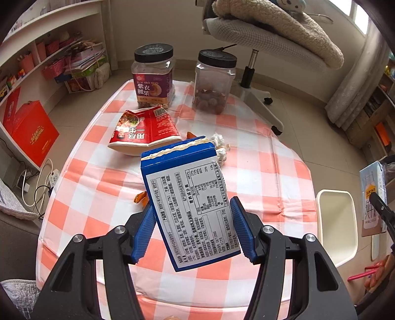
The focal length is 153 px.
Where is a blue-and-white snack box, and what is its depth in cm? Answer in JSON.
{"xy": [188, 197], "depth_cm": 10.6}
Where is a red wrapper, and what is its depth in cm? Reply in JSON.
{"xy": [146, 130], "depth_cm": 30.3}
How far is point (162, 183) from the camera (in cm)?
10.6
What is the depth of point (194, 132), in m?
0.35
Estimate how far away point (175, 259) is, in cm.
10.0
